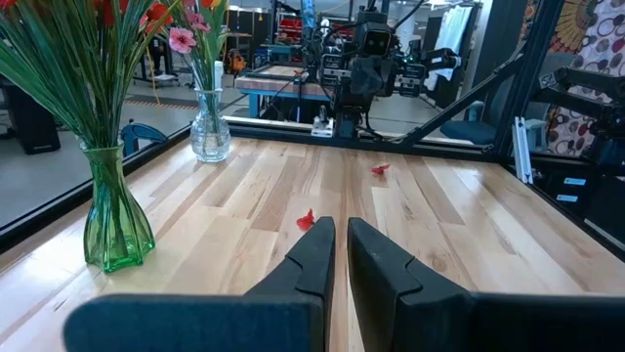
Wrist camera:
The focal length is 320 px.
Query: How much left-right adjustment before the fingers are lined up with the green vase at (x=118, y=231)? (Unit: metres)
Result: left 0.207 metres
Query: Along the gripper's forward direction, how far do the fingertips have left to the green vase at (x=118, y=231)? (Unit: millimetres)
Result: 180 millimetres
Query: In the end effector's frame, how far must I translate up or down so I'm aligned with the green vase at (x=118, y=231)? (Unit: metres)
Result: down 0.101 metres
